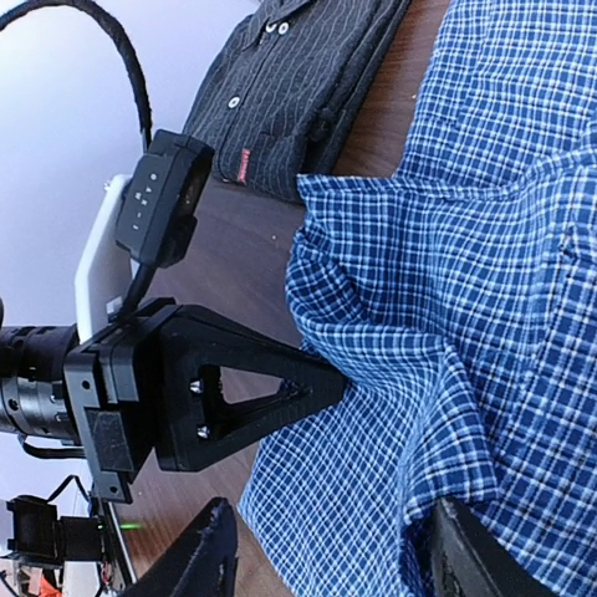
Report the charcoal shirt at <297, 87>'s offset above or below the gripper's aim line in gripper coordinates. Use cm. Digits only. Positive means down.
-11.3
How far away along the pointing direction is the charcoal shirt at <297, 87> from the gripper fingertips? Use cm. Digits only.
25.2
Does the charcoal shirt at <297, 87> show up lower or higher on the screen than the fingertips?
higher
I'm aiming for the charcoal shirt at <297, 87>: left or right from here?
left
